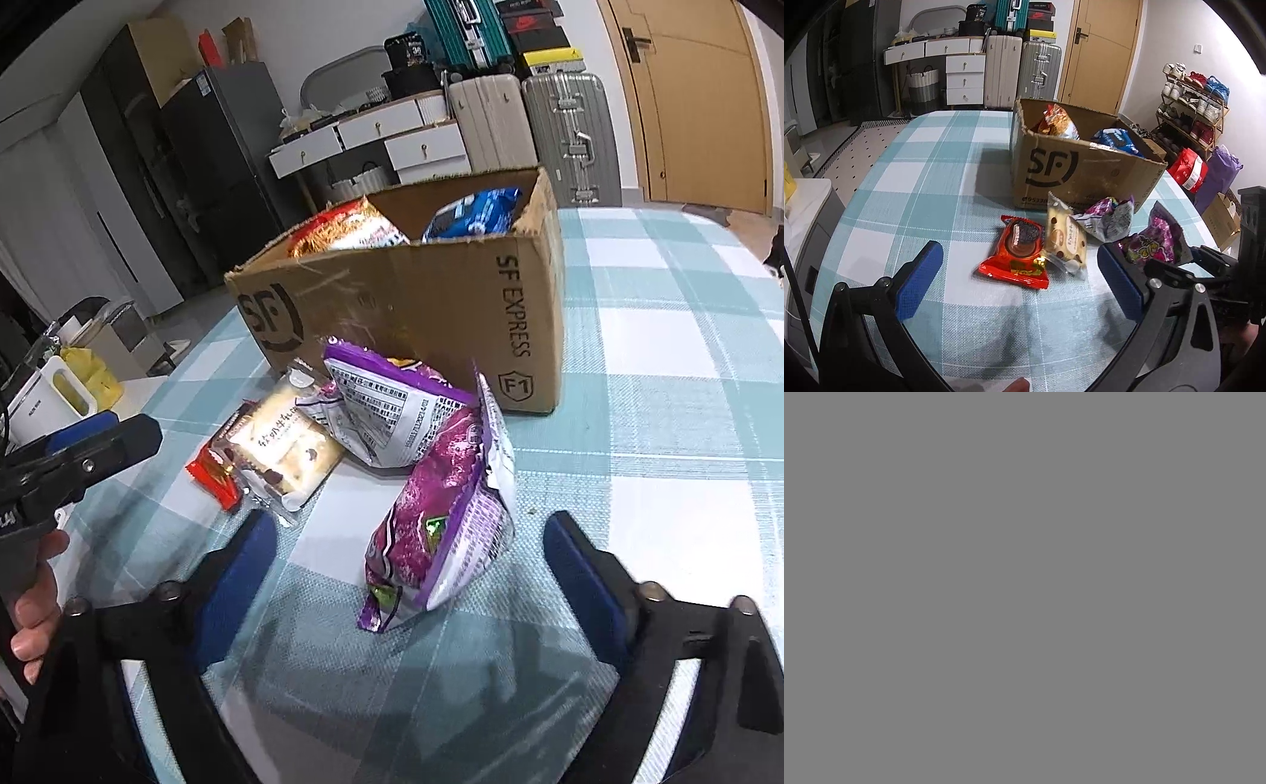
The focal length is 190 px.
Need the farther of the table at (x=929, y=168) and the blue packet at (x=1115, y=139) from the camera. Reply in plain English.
The table is farther.
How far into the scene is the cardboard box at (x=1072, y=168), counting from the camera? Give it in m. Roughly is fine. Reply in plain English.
0.24 m from the camera.
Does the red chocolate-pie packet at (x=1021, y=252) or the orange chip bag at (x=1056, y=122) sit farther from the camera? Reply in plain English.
The farther one is the orange chip bag.
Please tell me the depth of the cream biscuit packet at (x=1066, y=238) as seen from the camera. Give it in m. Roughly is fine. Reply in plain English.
0.21 m from the camera.
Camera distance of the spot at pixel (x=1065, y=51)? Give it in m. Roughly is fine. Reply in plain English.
Estimated at 1.78 m.
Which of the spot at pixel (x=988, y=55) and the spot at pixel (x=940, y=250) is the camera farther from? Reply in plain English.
The spot at pixel (x=988, y=55), it's more distant.
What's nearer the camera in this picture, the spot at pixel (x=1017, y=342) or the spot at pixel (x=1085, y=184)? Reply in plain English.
The spot at pixel (x=1017, y=342) is the nearer one.
